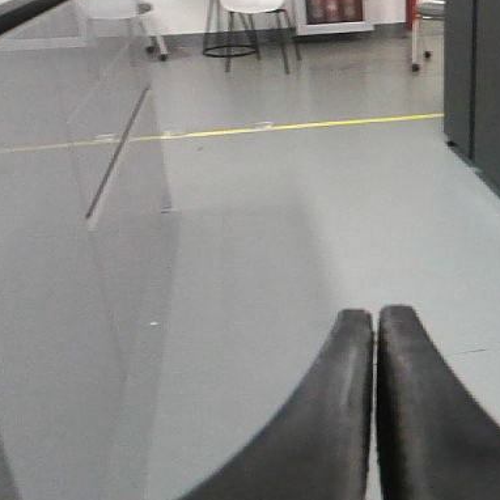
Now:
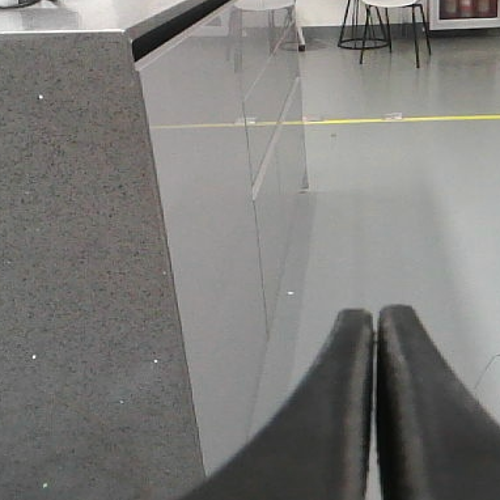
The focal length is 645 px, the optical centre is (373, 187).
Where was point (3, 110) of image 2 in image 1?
out of view
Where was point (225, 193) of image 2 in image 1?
[50, 228]
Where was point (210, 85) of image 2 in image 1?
[17, 109]
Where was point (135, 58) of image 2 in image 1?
out of view
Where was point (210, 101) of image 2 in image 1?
[18, 126]
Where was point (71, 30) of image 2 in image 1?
out of view
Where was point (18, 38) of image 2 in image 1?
out of view
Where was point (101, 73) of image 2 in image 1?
out of view
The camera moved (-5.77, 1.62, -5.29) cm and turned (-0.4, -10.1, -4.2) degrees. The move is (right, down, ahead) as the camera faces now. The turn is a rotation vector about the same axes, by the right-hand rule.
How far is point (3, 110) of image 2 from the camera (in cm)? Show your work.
Same point in image 1: out of view, so can't triangulate
Estimated depth ≈ 69.7 cm
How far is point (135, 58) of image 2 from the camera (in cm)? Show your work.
Same point in image 1: out of view, so can't triangulate
Estimated depth ≈ 71.8 cm
